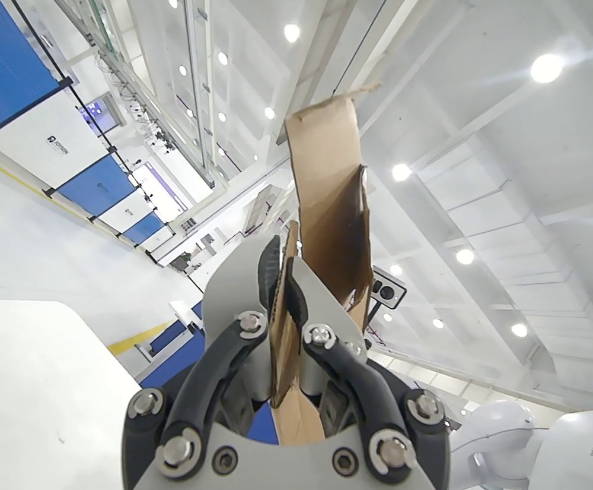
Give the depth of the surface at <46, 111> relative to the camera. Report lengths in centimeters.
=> Looks like 286.5 centimeters.
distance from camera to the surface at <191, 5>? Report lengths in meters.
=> The camera is 3.860 meters from the surface at <191, 5>.
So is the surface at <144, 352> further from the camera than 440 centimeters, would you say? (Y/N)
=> N
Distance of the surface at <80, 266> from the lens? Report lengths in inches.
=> Depth: 112.5 inches.
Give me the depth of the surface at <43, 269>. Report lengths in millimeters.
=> About 2129 millimeters.
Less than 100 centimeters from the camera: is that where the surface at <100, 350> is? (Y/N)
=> Y
